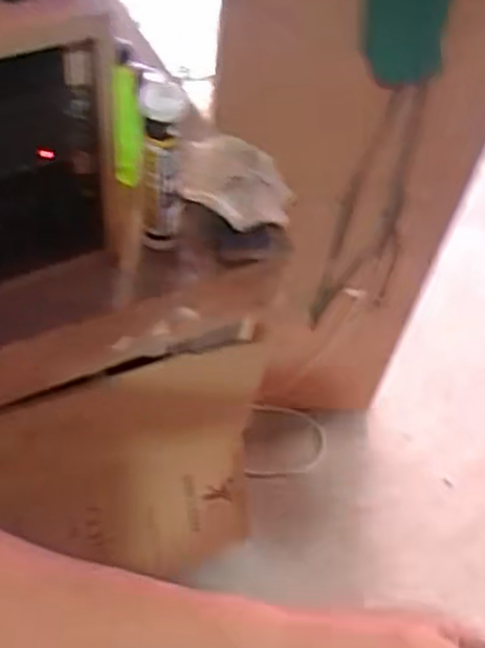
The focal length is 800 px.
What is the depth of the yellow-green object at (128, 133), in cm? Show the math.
Endpoints: (126, 64), (129, 187)
True span ≈ 15.1 cm
Span in the image = √((129 - 126)² + (187 - 64)²) = 123 px
Depth = focal length · true span / span in the image = 800 · 15.1 / 123 = 98.2 cm
